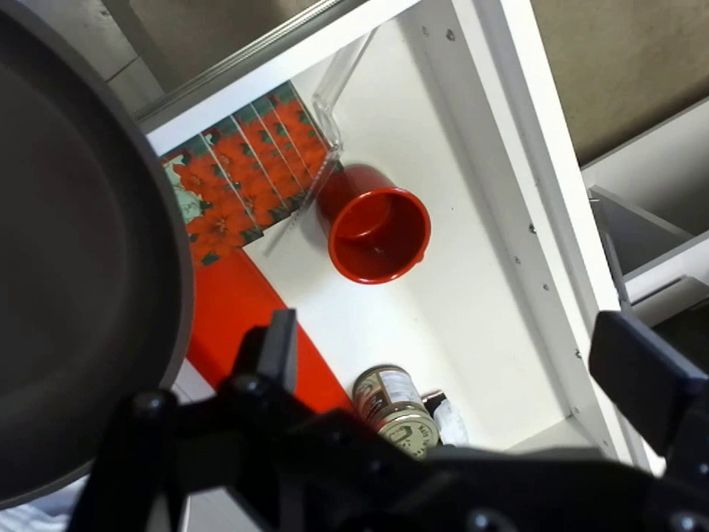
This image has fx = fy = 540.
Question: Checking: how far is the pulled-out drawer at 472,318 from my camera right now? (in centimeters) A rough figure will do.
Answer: 62 centimeters

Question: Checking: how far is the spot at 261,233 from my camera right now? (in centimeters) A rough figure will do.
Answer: 51 centimeters

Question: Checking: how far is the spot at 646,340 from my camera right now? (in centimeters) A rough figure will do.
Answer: 14 centimeters

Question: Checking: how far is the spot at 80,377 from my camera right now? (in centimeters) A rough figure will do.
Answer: 33 centimeters

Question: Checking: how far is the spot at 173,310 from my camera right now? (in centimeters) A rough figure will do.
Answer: 29 centimeters

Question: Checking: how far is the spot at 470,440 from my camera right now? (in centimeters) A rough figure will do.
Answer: 70 centimeters

